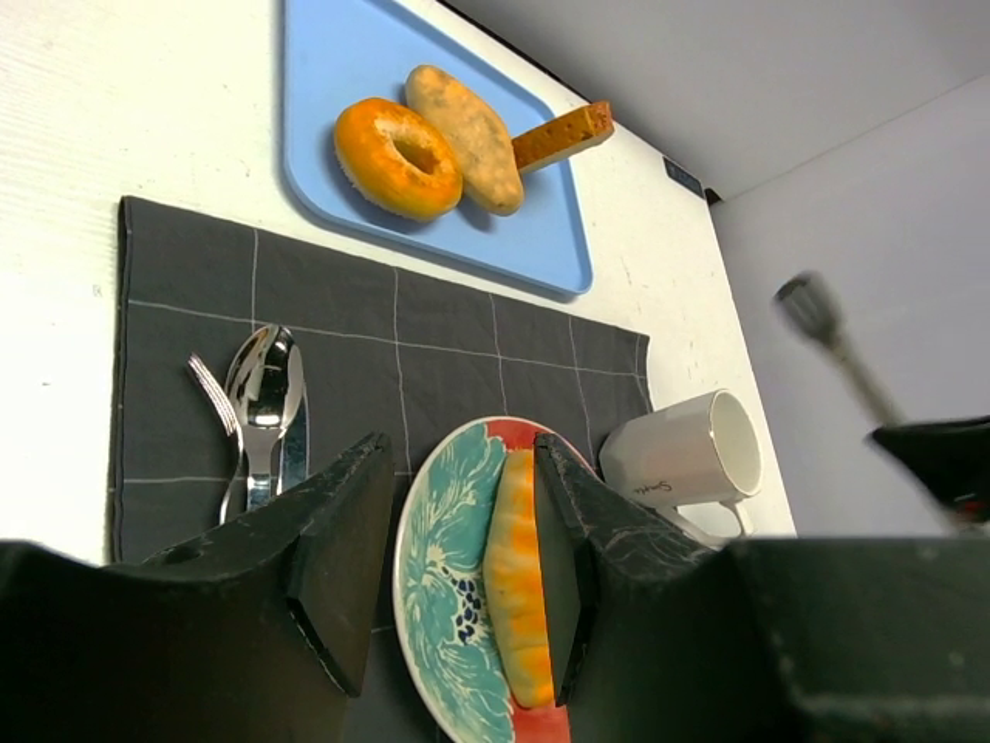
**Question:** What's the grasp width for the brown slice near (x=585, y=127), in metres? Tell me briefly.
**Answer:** Just about 0.030 m.

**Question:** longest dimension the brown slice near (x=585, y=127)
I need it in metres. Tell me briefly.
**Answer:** About 0.080 m, I think.

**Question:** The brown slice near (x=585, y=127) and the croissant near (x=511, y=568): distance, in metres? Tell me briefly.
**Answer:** Roughly 0.328 m.

